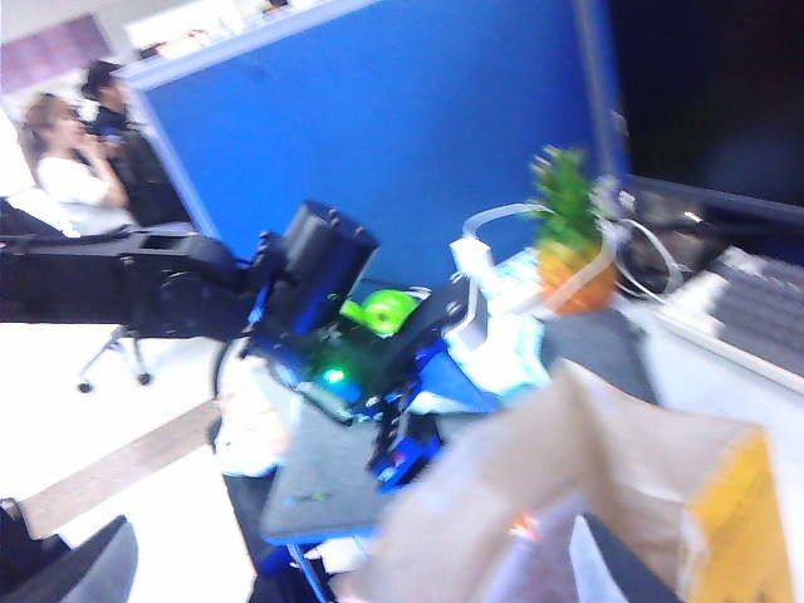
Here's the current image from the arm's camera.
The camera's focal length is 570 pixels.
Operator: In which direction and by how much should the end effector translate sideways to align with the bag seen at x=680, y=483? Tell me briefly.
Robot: Close to 12.6 centimetres to the right.
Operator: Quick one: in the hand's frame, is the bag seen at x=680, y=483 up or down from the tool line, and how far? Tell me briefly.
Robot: Move the gripper 11.9 centimetres down.
